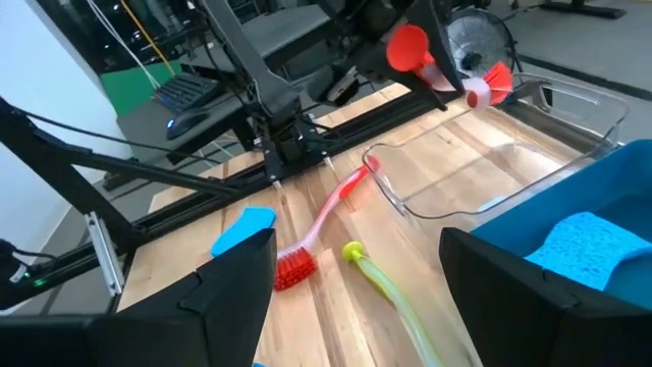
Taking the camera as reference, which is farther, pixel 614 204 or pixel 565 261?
pixel 614 204

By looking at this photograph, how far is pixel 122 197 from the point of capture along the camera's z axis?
286.9 centimetres

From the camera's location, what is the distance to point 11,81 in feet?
7.902

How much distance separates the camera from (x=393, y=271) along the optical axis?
404 mm

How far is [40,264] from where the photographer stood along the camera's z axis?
684 millimetres

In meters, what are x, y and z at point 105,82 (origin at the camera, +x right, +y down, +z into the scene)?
(-2.130, -0.945, 3.066)

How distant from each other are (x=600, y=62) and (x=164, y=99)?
7.858 feet

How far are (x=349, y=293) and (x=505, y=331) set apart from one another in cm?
34.4

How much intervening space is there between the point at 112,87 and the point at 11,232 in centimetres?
146.9

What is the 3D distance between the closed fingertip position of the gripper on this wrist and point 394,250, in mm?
333

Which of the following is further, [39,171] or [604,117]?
[39,171]

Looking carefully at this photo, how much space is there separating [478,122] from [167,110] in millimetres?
931

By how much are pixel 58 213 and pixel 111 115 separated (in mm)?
996

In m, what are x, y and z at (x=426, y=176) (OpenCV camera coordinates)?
(0.145, -0.010, 0.513)

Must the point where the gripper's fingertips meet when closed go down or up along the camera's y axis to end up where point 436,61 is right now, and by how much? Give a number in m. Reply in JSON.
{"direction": "up", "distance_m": 0.116}

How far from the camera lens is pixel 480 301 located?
8.3 cm

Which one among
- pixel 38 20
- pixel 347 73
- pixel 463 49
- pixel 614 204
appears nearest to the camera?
pixel 347 73

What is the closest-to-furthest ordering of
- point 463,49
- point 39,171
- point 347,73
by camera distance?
point 347,73, point 39,171, point 463,49

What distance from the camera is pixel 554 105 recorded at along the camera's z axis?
47.4 cm

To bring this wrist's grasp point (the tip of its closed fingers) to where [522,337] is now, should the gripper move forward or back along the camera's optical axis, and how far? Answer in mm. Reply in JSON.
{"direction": "back", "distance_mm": 41}

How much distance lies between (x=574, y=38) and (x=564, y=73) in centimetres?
52.3

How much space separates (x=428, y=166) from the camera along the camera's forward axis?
1.733 feet

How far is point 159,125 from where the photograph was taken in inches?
37.98

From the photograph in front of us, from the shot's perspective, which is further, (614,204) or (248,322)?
(614,204)

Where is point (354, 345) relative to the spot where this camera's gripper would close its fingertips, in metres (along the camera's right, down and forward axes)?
(0.012, 0.154, 0.242)

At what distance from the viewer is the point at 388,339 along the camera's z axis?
0.343 metres

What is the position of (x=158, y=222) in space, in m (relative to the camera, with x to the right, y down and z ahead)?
(-0.353, 0.080, 0.666)
